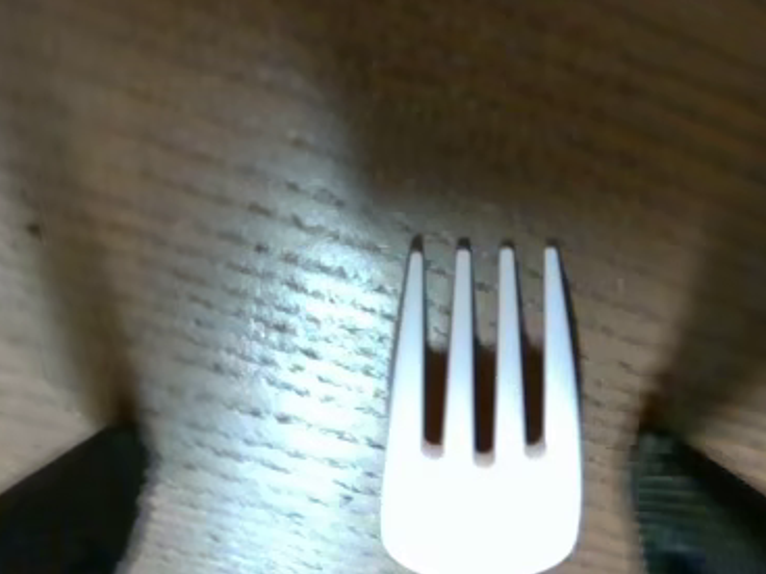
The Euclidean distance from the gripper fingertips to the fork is 1.8 centimeters.
